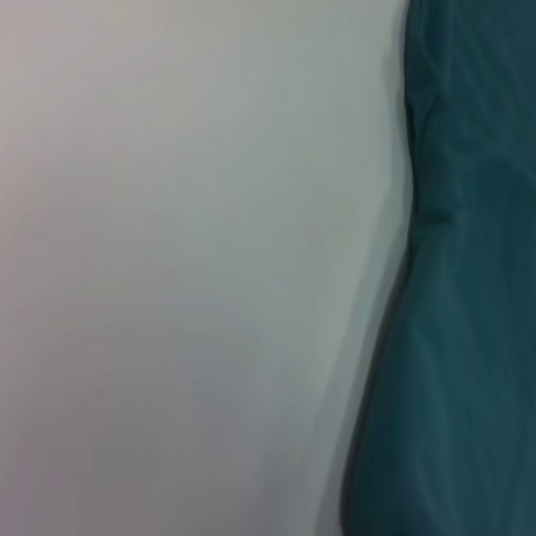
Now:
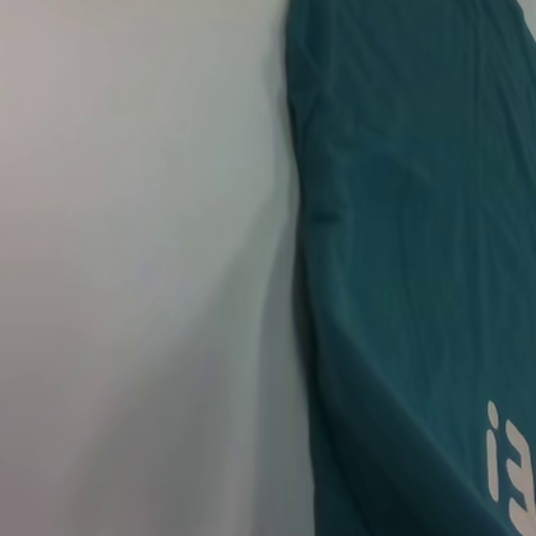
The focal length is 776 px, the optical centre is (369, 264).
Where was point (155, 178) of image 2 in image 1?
[288, 169]
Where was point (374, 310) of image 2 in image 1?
[481, 313]
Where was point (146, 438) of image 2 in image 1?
[274, 420]
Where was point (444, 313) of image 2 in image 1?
out of view
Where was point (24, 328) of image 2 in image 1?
[175, 306]
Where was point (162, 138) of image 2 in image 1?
[295, 131]
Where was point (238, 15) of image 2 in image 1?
[363, 15]
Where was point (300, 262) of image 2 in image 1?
[413, 260]
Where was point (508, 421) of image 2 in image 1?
out of view
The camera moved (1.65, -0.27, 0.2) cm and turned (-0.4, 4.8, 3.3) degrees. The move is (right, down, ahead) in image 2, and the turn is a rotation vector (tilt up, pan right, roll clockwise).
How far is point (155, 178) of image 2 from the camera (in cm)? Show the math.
Same point in image 1: (288, 169)
Lens distortion: small
Without the rotation = (288, 169) rotated by (0.4, -4.8, -3.3) degrees = (216, 169)
Disparity in x = 216 - 155 = 61 px
Pixels from centre = 216 - 369 = -153 px
Depth = (focal length * move right - pixels from centre * move ahead) / disparity = (776 * 1.65 - (-153) * 0.2) / 61 = (1280.4 - (-30.6)) / 61 = 1311 / 61 = 21.5 cm
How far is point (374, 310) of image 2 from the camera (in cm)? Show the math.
Same point in image 1: (481, 313)
Lens distortion: small
Without the rotation = (481, 313) rotated by (0.4, -4.8, -3.3) degrees = (418, 303)
Disparity in x = 418 - 374 = 44 px
Pixels from centre = 418 - 369 = 49 px
Depth = (focal length * move right - pixels from centre * move ahead) / disparity = (776 * 1.65 - 49 * 0.2) / 44 = (1280.4 - 9.8) / 44 = 1270.6 / 44 = 28.9 cm
